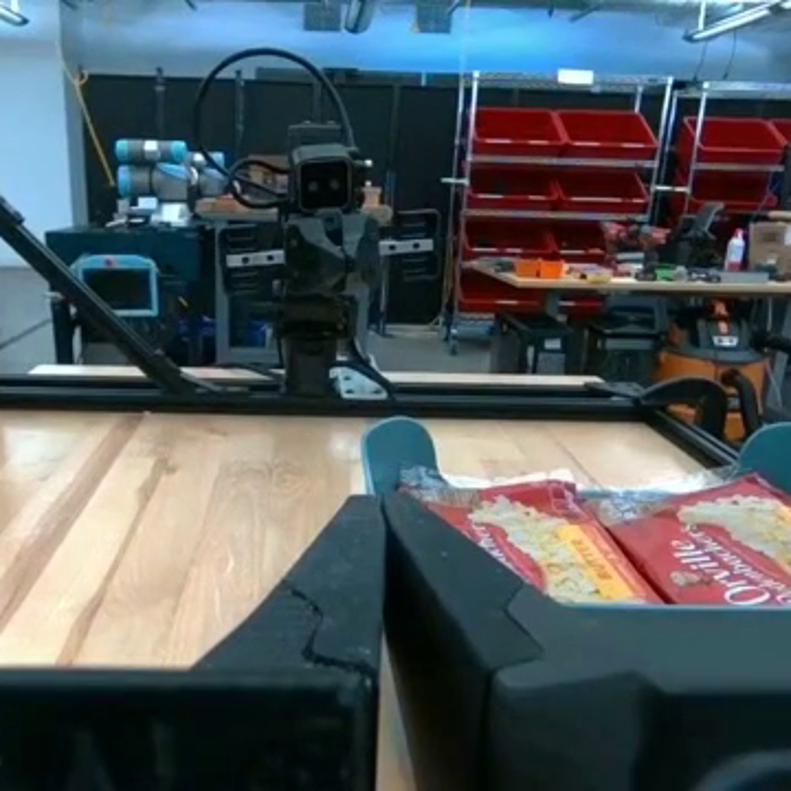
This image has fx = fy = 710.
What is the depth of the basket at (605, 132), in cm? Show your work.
Physical size ≈ 51.2 cm
Edges: (567, 135), (653, 135)
Size in the image = 653 − 567 = 86 px
Depth = focal length × physical size ÷ size in the image = 710 × 51.2 ÷ 86 = 422.7 cm
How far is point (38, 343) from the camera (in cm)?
396.4
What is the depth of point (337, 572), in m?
0.08
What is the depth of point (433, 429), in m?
0.73
